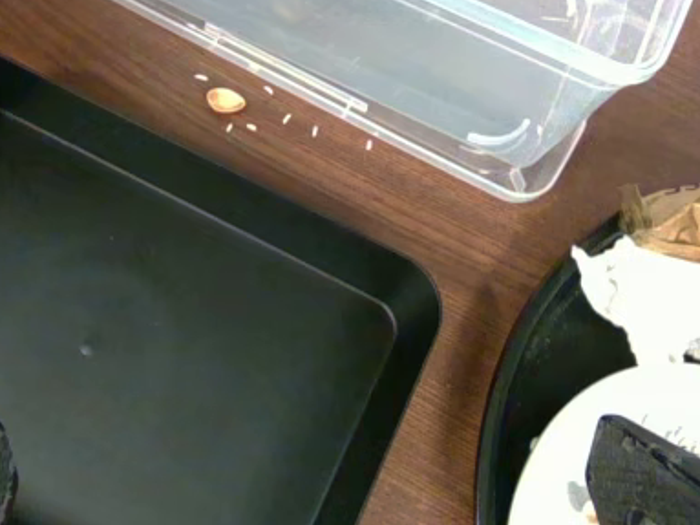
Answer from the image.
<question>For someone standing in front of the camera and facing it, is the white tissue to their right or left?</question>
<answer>Left.</answer>
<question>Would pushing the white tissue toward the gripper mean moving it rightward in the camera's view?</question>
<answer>No.</answer>
